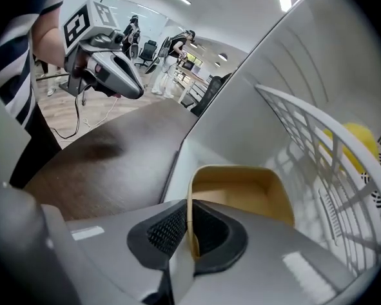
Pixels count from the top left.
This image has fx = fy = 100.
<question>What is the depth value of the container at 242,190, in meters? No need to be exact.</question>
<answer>Approximately 0.14 meters</answer>
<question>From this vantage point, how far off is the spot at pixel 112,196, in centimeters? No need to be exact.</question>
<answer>Approximately 12 centimeters</answer>
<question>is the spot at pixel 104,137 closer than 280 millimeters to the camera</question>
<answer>Yes</answer>
